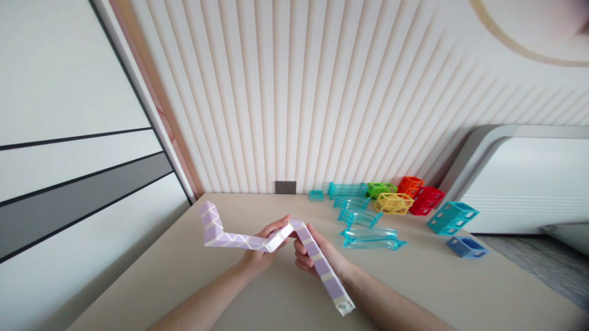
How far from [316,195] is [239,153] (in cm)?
38.5

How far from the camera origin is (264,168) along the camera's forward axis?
0.563 m

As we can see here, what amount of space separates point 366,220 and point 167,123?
2.499ft

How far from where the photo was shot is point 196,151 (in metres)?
0.529

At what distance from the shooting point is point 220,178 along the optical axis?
600 millimetres

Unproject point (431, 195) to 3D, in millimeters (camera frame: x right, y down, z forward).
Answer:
(471, 151, 475)

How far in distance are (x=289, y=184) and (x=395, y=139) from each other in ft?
1.461

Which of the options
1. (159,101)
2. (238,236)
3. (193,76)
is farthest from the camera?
(159,101)

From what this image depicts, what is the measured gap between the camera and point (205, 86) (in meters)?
0.395

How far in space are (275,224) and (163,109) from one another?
1.794 feet

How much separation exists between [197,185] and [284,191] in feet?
1.255

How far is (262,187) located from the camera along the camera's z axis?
2.042 ft

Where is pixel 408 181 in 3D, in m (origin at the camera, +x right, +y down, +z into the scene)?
(0.466, 0.108, 0.562)

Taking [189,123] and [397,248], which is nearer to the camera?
[397,248]

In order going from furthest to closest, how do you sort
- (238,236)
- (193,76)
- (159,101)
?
(159,101), (193,76), (238,236)

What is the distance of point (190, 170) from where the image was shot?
58.1 cm

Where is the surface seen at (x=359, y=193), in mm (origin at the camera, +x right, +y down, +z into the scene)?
(303, 190, 622)

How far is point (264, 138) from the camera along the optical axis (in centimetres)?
49.4

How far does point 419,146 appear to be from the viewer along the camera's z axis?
0.503 metres

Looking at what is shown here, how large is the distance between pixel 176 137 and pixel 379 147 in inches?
27.99

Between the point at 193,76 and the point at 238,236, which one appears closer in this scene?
the point at 238,236

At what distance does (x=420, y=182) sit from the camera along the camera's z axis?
21.68 inches
